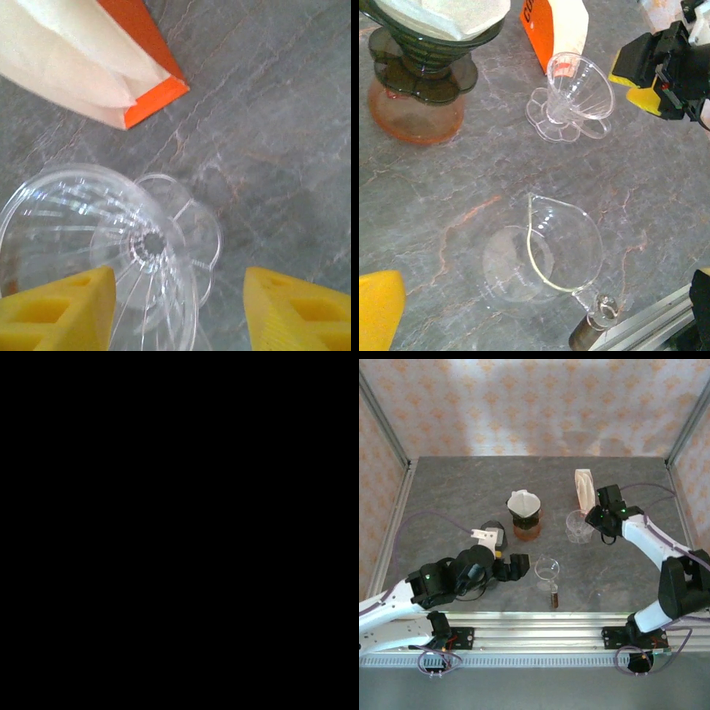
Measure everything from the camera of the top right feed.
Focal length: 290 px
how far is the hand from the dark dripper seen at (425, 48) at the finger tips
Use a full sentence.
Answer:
From the end effector fingertips to the dark dripper seen at (425, 48) it is 196 millimetres.
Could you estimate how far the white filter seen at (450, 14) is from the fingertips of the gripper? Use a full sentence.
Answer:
The white filter seen at (450, 14) sits 186 millimetres from the gripper's fingertips.
